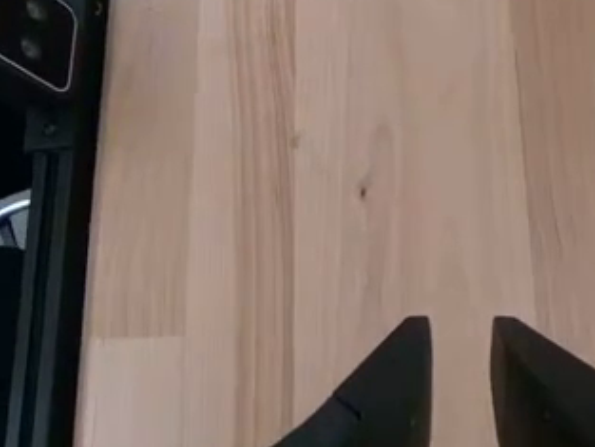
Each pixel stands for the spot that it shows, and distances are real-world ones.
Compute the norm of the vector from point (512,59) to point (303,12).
Best guess: 92 millimetres.
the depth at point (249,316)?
I'd estimate 236 millimetres.
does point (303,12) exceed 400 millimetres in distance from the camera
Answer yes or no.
no
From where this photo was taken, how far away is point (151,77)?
Roughly 282 millimetres.
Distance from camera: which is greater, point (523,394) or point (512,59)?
That would be point (512,59).
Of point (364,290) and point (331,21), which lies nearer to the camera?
It's point (364,290).
